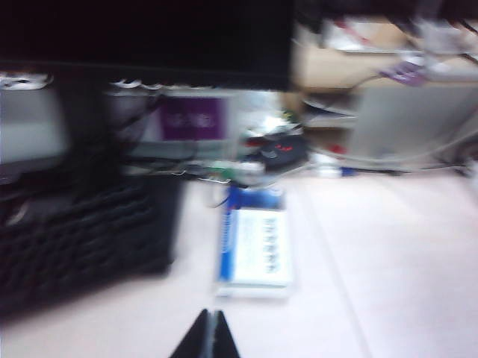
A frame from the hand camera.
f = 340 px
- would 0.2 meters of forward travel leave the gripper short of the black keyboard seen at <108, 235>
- Yep
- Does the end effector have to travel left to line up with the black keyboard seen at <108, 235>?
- Yep
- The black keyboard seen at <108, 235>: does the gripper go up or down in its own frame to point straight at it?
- Down
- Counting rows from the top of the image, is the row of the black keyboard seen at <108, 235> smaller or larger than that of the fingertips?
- Smaller
